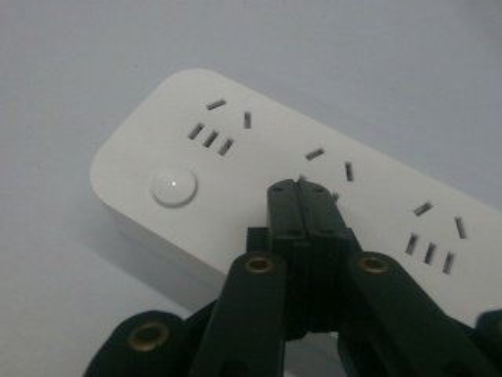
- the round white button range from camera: 4.4 inches
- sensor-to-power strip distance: 4.8 inches
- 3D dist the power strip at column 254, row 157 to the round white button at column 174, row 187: 1.2 inches
